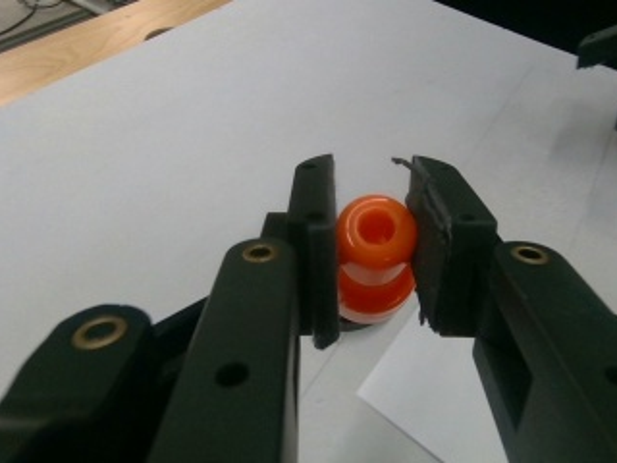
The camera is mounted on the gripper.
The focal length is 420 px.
Distance of the orange stamp handle at x=375, y=257 from the lens?
4.0 inches
Distance of the surface at x=134, y=45 from the lens?
16.1 inches
Distance of the surface at x=255, y=20 from the lens?
16.4 inches
Distance of the surface at x=529, y=43 from the lens?
17.2 inches
Distance of the surface at x=467, y=139 from the lens?
12.9 inches
Distance of the surface at x=47, y=147 from the lens?
11.6 inches
